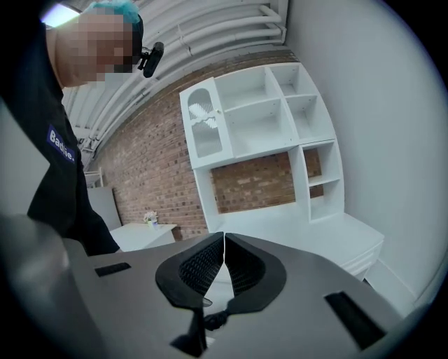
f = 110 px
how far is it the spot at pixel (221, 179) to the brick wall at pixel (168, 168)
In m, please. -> The distance is about 0.655 m.
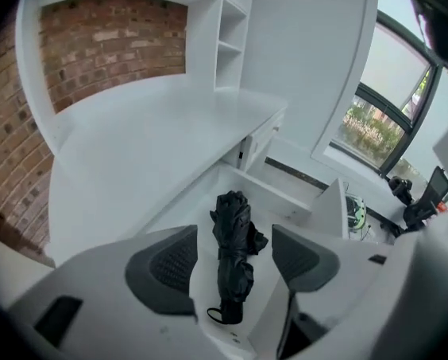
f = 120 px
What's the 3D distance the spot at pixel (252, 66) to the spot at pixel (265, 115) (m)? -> I get 0.824 m.
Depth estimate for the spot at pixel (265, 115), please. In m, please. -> It's roughly 0.361 m from the lens.
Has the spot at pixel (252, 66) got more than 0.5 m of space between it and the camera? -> Yes
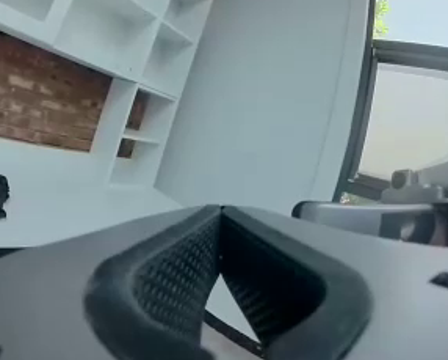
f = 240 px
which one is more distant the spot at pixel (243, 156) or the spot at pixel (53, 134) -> The spot at pixel (243, 156) is farther.
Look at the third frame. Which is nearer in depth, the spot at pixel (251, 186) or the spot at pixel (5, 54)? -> That would be the spot at pixel (5, 54).
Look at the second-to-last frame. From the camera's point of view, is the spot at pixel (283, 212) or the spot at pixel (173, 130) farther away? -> Probably the spot at pixel (283, 212).
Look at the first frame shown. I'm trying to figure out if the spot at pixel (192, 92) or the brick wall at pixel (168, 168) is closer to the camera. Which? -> The nearer one is the spot at pixel (192, 92).
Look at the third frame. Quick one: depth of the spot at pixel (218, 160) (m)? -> The camera is 1.417 m from the spot at pixel (218, 160).
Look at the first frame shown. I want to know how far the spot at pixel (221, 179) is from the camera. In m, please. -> It's roughly 0.992 m from the lens.
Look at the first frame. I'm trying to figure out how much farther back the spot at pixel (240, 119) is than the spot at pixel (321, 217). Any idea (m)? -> The spot at pixel (240, 119) is farther by 0.230 m.
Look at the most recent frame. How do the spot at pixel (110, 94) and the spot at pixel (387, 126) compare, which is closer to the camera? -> Going with the spot at pixel (110, 94).
